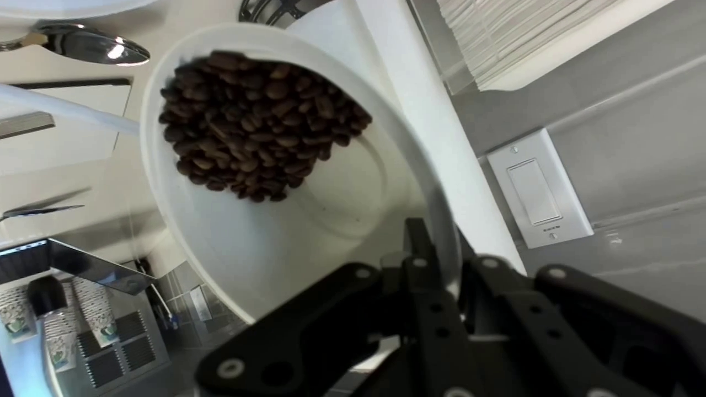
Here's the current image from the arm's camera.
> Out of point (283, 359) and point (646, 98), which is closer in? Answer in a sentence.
I'd say point (283, 359).
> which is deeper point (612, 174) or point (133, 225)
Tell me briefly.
Looks like point (133, 225).
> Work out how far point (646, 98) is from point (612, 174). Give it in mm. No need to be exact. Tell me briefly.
Roughly 72 mm in a straight line.
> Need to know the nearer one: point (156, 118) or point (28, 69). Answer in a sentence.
Pretty sure it's point (156, 118).
